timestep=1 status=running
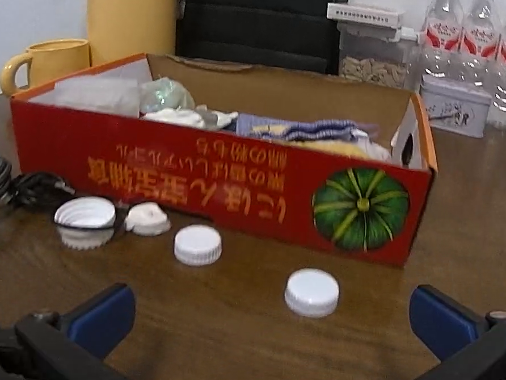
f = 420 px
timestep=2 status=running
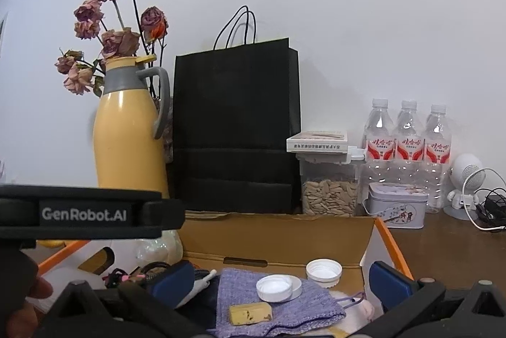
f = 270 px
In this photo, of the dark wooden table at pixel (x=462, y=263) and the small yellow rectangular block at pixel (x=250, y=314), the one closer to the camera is the small yellow rectangular block.
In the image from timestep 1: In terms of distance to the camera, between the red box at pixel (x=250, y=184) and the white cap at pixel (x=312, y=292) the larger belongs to the red box.
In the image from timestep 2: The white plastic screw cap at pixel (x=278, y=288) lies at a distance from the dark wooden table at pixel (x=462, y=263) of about 27.9 cm.
